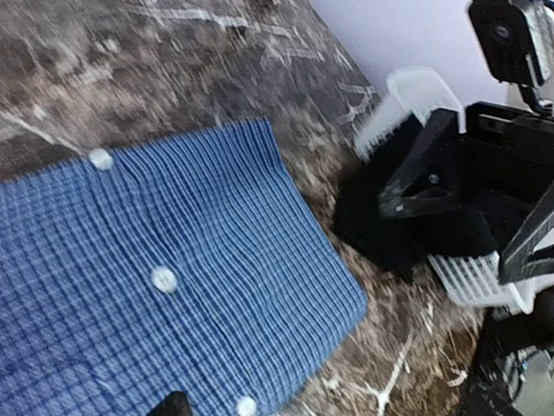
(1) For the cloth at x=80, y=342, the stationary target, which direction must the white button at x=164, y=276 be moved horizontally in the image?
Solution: left
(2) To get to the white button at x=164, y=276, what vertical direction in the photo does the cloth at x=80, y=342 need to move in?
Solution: up
